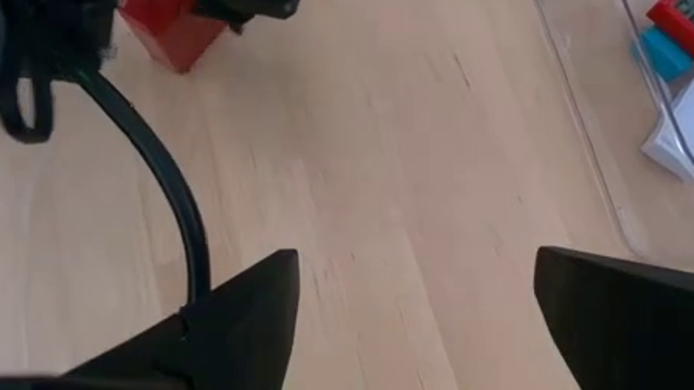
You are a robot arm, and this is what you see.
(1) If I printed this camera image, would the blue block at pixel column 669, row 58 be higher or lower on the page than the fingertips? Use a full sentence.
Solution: In the camera image, the blue block at pixel column 669, row 58 appears higher than the fingertips.
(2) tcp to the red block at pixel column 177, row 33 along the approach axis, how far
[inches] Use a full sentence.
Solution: Along where the gripper points, the separation between its tips and the red block at pixel column 177, row 33 is 7.5in.
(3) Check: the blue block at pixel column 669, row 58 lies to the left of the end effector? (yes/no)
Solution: no
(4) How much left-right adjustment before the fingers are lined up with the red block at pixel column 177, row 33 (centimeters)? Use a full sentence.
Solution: The left-right offset of the red block at pixel column 177, row 33 with respect to the end effector is 12.0cm left.
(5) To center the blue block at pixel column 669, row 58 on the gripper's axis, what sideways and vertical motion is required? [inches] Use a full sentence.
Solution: The sideways and vertical offset from the gripper's axis to the blue block at pixel column 669, row 58 is 6.9in right and 0.8in up.
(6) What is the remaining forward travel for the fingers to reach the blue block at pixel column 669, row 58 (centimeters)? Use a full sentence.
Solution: The forward distance from the fingertips along the gripper's axis to the blue block at pixel column 669, row 58 is 23.4cm.
